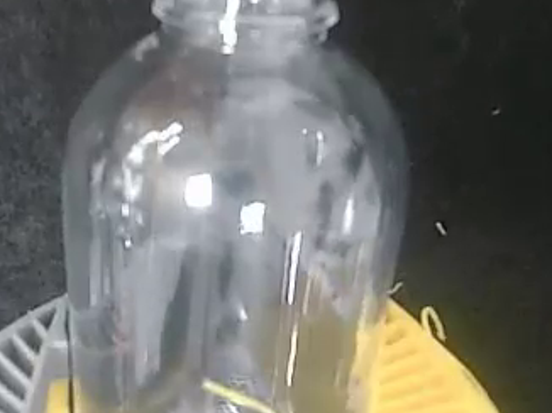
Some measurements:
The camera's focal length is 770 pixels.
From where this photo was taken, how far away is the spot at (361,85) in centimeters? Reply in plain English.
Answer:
The camera is separated from the spot at (361,85) by 12.7 cm.
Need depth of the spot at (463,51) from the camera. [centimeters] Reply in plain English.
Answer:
The z-distance from the camera to the spot at (463,51) is 13.0 cm.
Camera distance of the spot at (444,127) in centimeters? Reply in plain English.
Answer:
Along the camera's viewing axis, the spot at (444,127) is 13.6 cm out.
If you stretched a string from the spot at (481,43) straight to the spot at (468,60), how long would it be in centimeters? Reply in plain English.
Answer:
Measured in 3D, the distance from the spot at (481,43) to the spot at (468,60) is 0.3 cm.
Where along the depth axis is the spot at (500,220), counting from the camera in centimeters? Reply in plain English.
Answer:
Measured from the camera, the spot at (500,220) is 14.5 cm away.
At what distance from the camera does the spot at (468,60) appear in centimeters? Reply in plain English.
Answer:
The camera sees the spot at (468,60) at a depth of 13.1 cm.
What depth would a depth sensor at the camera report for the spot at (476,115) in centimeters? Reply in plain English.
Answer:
The distance from the camera to the spot at (476,115) is 13.5 cm.
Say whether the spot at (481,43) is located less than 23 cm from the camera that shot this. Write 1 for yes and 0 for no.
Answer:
1
